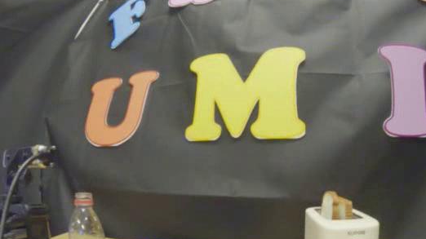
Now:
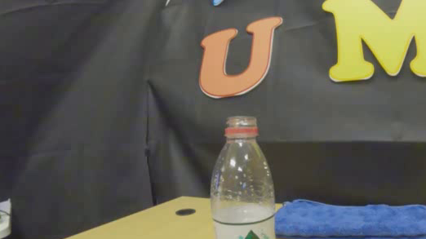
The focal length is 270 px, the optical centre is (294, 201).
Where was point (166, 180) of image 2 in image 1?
[56, 217]
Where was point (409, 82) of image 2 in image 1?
[249, 143]
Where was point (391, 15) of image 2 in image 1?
[244, 77]
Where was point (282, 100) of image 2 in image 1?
[146, 153]
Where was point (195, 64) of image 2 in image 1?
[84, 110]
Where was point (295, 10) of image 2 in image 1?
[171, 65]
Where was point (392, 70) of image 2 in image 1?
[236, 132]
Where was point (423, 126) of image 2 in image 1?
[257, 181]
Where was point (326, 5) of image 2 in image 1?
[193, 65]
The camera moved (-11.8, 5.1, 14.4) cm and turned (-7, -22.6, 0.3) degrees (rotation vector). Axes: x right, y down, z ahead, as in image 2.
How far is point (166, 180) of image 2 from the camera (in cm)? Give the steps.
Match in image 1: (56, 217)
Lens distortion: too large to triangulate
Estimated depth ≈ 95.1 cm
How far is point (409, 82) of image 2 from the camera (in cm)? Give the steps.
Match in image 1: (249, 143)
Lens distortion: too large to triangulate
Estimated depth ≈ 54.6 cm
